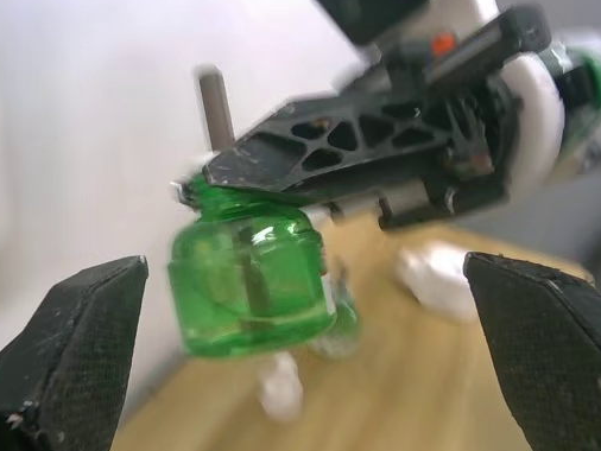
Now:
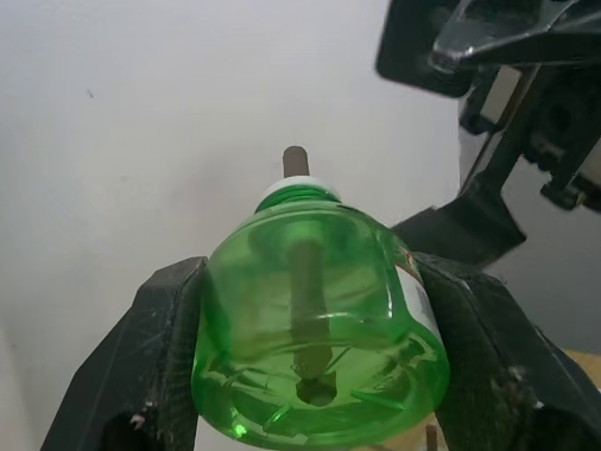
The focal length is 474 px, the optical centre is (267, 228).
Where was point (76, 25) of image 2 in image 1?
out of view
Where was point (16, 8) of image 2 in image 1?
out of view
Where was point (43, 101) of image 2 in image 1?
out of view
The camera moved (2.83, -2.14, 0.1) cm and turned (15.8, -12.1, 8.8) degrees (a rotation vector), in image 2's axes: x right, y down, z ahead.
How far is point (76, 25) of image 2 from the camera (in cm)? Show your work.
Same point in image 1: out of view, so can't triangulate
Depth by eye ≈ 20.3 cm
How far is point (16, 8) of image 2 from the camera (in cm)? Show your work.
Same point in image 1: out of view, so can't triangulate
Depth by eye ≈ 18.1 cm
